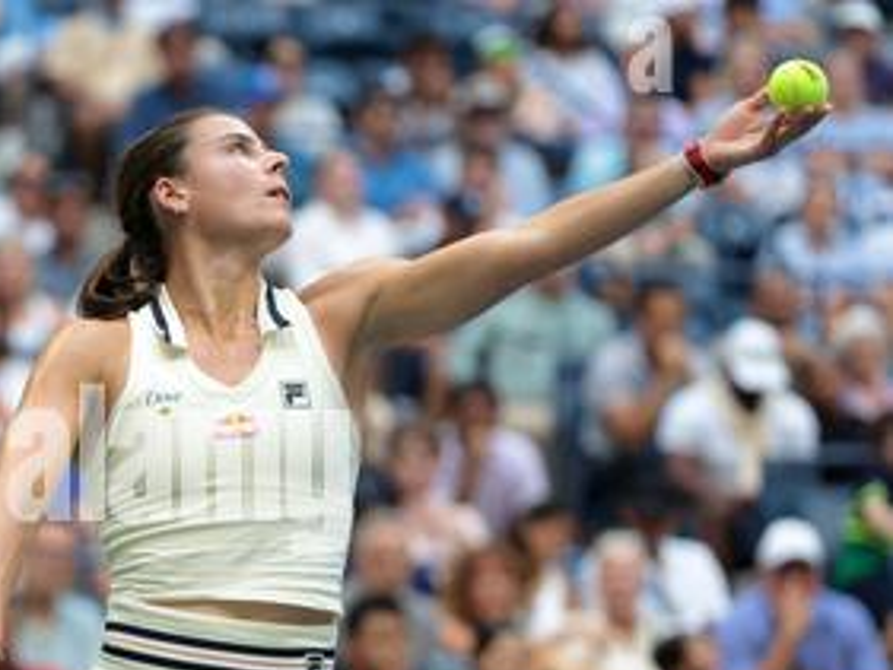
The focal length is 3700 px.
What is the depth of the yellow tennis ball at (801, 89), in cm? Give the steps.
Endpoints: (765, 85), (829, 85)
Physical size ≈ 11.8 cm
Apparent size = 829 - 765 = 64 px
Distance from the camera = focal length × physical size / apparent size = 3700 × 11.8 / 64 = 682.2 cm
